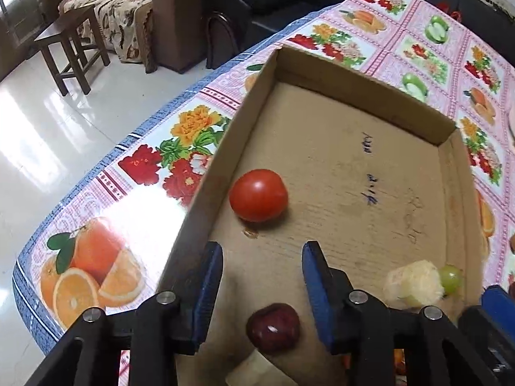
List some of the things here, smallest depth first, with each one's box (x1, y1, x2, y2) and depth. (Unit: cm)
- brown round fruit: [246, 303, 300, 354]; 11.6 cm
- beige vegetable chunk: [383, 260, 444, 308]; 12.7 cm
- small orange fruit: [53, 268, 103, 328]; 13.0 cm
- small orange fruit: [98, 248, 145, 307]; 14.2 cm
- red tomato: [229, 169, 288, 223]; 14.6 cm
- green grape: [438, 265, 462, 295]; 14.8 cm
- small orange fruit: [70, 217, 124, 284]; 14.8 cm
- wooden stool: [34, 5, 110, 96]; 108.3 cm

